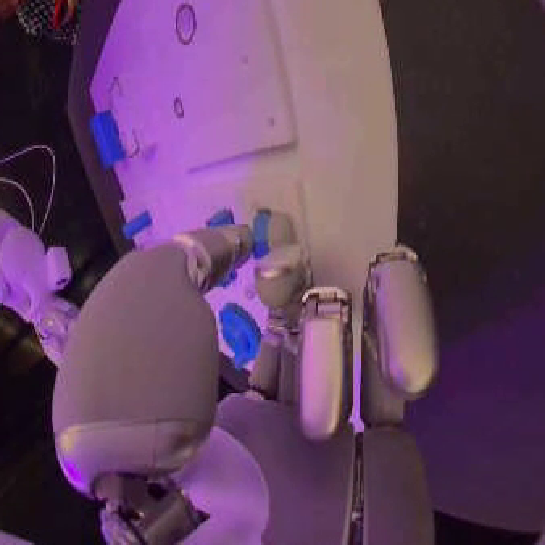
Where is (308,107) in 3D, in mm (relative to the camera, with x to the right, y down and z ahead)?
(20, -65, 97)

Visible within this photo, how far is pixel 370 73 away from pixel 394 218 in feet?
0.182

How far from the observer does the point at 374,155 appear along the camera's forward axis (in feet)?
0.304

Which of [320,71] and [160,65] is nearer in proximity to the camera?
[320,71]

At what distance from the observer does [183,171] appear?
0.173 meters

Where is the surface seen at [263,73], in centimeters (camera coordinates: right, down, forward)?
(-0.2, -8.1, 9.4)

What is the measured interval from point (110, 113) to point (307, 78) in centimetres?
25.3

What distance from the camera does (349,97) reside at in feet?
0.282

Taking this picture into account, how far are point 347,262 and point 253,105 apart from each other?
8.8cm

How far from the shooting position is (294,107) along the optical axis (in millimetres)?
101

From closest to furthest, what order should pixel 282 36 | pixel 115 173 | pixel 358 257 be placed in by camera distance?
1. pixel 282 36
2. pixel 358 257
3. pixel 115 173

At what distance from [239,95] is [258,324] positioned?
0.166 meters

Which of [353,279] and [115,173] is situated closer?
[353,279]

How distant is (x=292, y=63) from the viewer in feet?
0.295

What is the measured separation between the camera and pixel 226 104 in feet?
0.370

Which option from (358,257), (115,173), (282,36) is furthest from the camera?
(115,173)

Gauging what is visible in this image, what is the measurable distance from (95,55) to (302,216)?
0.337 m

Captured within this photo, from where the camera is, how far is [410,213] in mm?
95

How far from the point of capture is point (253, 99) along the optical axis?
0.339 ft

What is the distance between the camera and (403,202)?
3.73 inches

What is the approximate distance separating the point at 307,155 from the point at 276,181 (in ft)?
0.075

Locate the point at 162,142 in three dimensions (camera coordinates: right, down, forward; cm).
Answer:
(-9.7, -9.5, 16.7)

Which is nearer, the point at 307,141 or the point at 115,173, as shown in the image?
the point at 307,141
